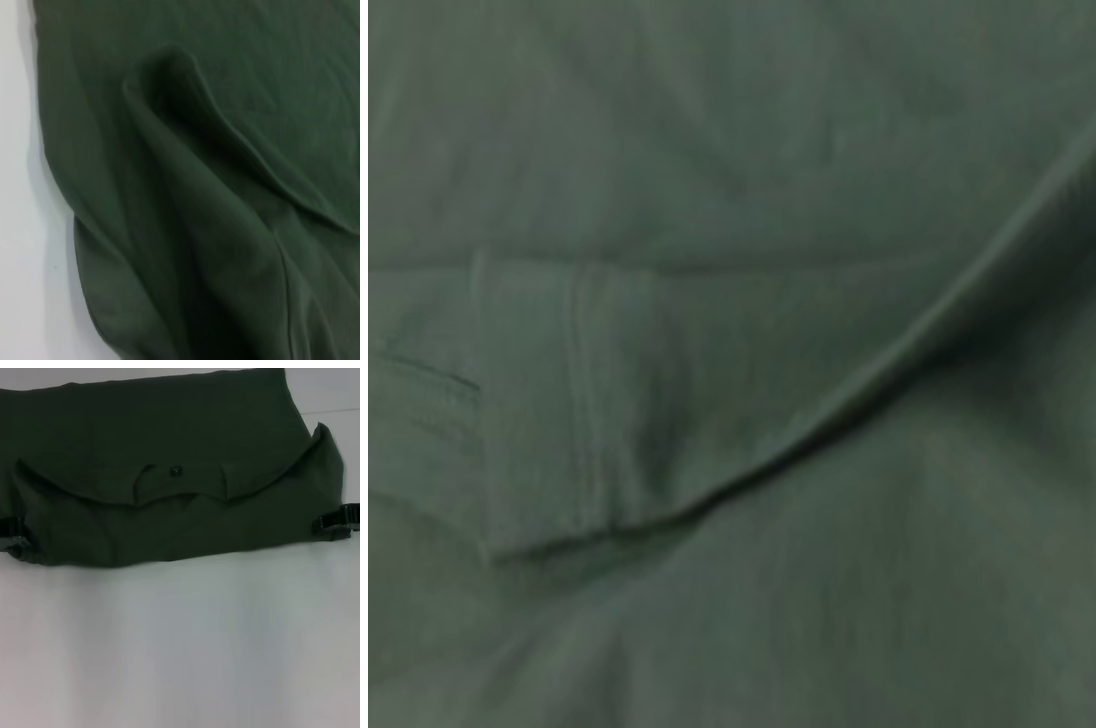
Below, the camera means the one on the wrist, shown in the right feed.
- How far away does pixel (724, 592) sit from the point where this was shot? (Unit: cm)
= 24.9
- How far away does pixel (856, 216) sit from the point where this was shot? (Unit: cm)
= 28.3
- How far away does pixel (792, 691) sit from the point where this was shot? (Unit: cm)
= 23.4
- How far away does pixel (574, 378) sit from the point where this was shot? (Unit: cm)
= 29.6
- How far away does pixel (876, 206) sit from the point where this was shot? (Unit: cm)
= 28.1
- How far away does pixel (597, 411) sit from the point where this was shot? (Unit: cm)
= 28.8
